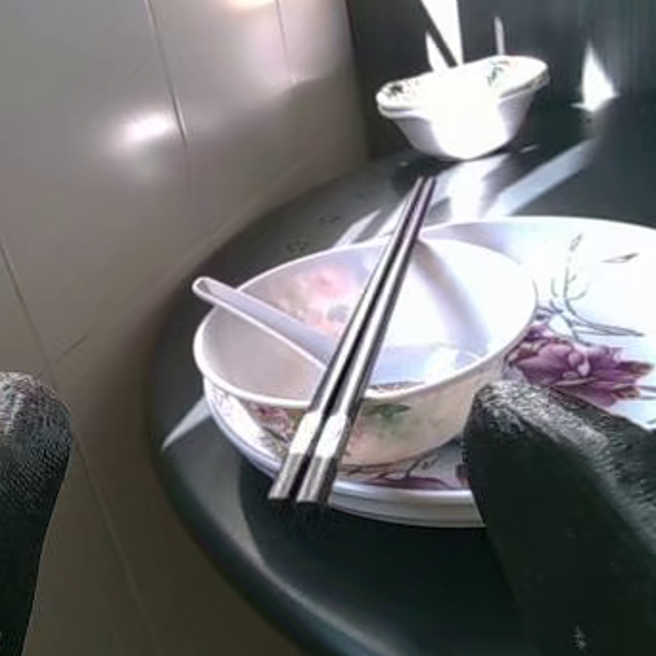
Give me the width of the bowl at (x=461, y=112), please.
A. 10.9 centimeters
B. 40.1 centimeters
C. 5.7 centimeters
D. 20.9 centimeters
A
